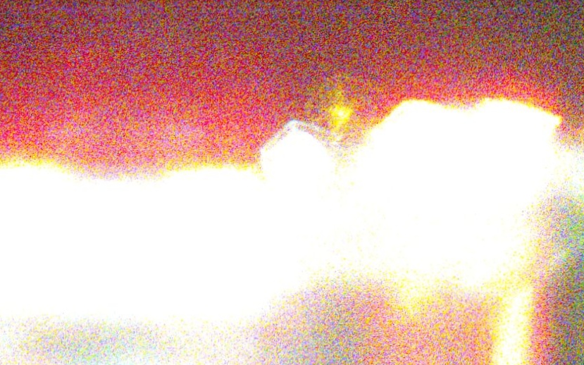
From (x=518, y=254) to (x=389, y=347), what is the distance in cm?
1731

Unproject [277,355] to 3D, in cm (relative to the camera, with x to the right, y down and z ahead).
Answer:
(-9, 106, 1500)

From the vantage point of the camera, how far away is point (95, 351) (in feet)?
46.2

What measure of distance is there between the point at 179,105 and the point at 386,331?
344 centimetres

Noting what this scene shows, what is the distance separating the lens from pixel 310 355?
49.6ft

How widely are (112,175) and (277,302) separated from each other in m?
1.21

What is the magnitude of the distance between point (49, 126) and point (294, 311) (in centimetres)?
182

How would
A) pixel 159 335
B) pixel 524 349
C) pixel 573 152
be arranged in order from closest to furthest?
pixel 159 335
pixel 524 349
pixel 573 152

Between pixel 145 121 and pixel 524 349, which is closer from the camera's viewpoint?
pixel 145 121

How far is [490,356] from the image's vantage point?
51.5 feet

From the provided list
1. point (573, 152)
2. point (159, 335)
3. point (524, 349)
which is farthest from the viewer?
point (573, 152)

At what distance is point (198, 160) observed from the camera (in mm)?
14246

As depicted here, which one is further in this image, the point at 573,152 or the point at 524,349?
the point at 573,152

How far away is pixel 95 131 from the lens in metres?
14.5

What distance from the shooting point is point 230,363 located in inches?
564

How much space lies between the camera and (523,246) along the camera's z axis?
33.4 m

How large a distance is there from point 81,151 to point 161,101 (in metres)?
0.57

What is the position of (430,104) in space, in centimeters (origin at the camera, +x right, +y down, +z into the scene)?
(192, -108, 3364)

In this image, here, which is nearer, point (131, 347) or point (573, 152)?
point (131, 347)

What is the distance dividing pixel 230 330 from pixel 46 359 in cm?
110

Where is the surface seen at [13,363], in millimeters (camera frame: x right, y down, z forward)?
(-1625, 1055, 14061)

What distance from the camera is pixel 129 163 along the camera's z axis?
14.2 metres

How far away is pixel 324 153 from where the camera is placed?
4025cm
